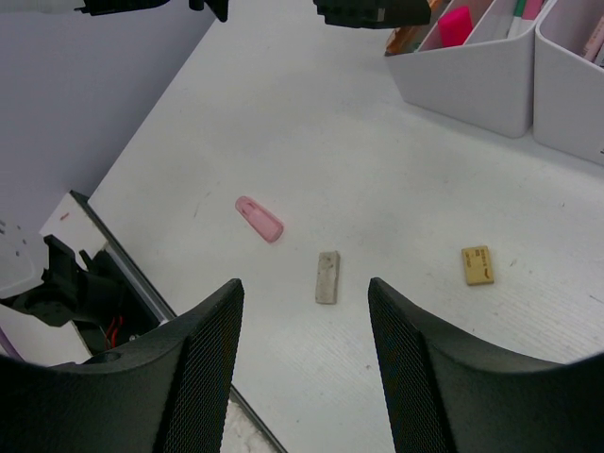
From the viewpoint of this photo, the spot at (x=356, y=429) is 335mm away.
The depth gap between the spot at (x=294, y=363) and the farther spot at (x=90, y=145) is 294mm.
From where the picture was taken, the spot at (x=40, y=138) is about 619mm away.
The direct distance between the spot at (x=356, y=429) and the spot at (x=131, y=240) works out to 434mm.
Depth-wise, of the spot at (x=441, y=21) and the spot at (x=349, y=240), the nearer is the spot at (x=441, y=21).
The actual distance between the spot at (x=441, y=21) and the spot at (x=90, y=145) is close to 635mm.
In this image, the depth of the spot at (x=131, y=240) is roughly 576mm.
